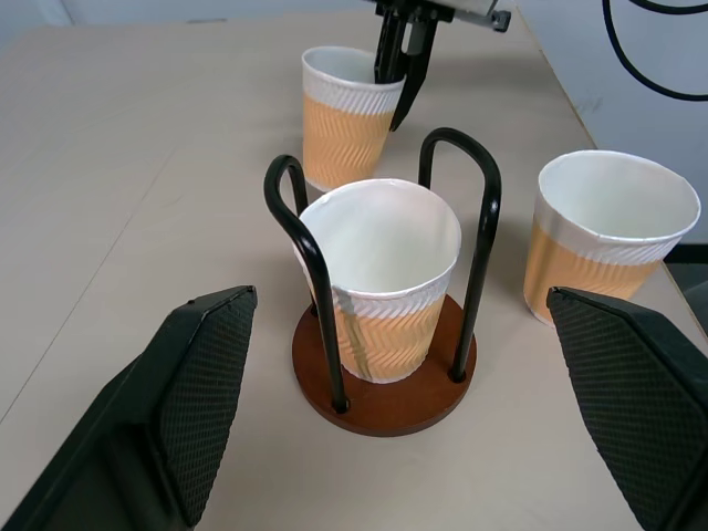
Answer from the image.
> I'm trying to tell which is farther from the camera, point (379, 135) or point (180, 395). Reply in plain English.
Point (379, 135) is further.
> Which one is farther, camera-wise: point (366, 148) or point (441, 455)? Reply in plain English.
Point (366, 148), I'd say.
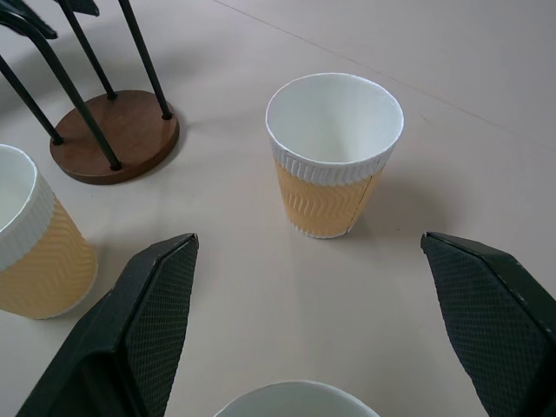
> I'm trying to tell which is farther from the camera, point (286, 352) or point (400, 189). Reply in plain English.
Point (400, 189) is further.
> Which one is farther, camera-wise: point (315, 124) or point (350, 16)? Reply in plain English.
Point (350, 16), I'd say.
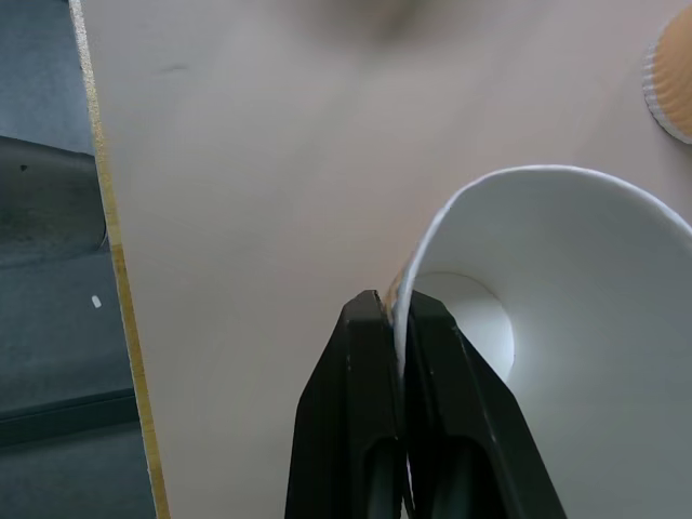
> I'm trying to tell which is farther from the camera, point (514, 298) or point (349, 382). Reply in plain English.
Point (514, 298) is further.
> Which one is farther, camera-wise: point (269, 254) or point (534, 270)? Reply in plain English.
Point (269, 254), I'd say.
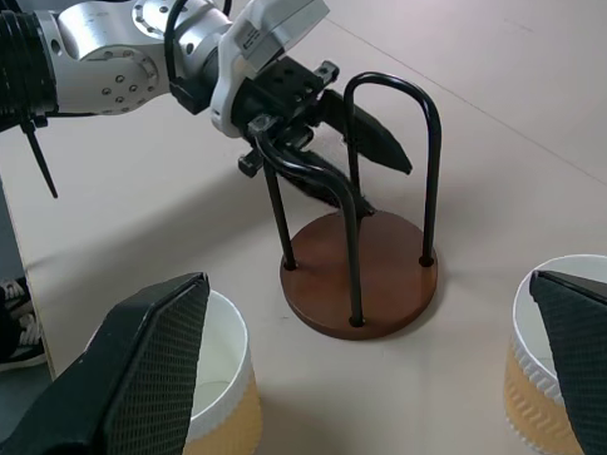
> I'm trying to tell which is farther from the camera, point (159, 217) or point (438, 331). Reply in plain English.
Point (159, 217) is further.
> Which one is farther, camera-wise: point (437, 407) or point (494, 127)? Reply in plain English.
Point (494, 127), I'd say.
